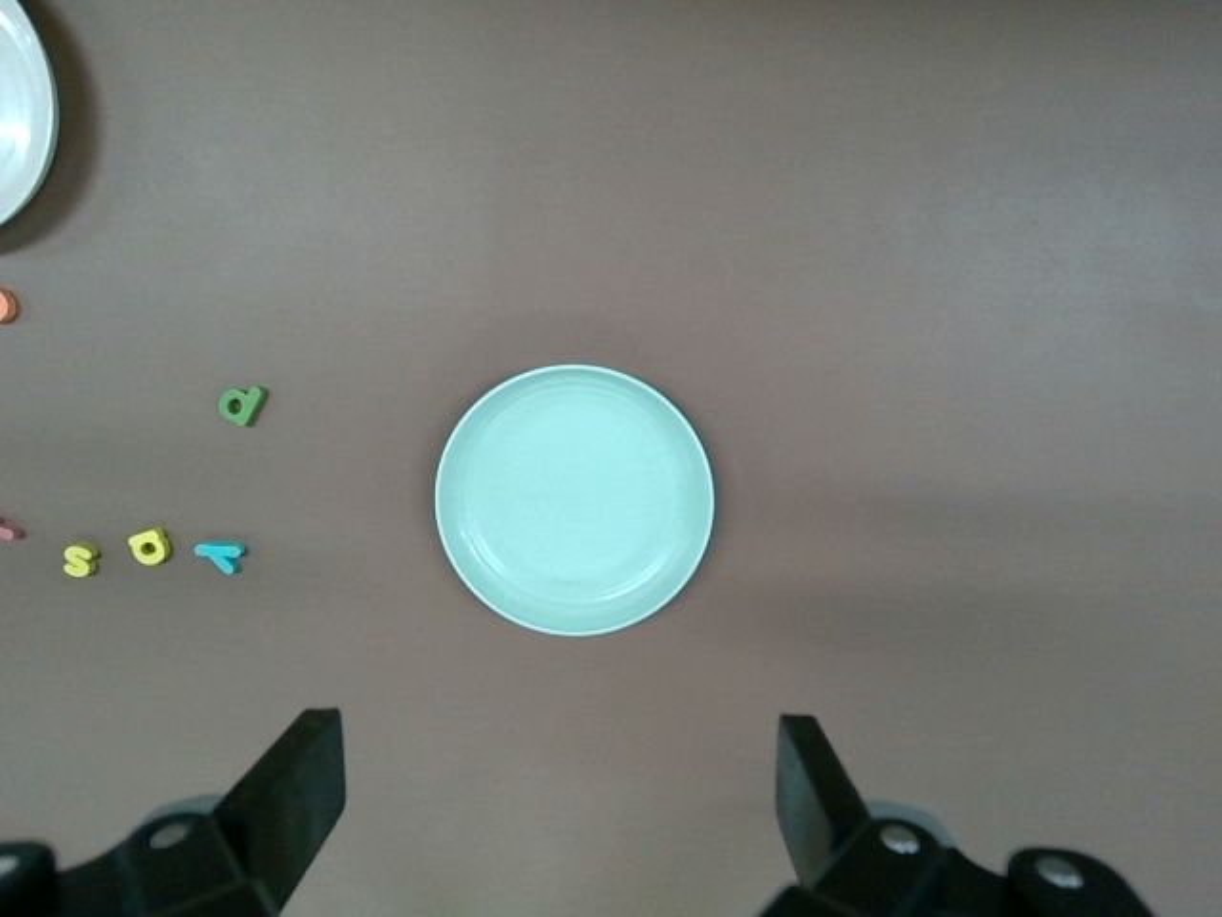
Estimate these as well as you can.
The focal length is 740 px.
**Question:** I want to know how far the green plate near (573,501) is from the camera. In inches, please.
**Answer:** 21.5 in

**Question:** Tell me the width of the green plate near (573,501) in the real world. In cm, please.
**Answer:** 19.9 cm

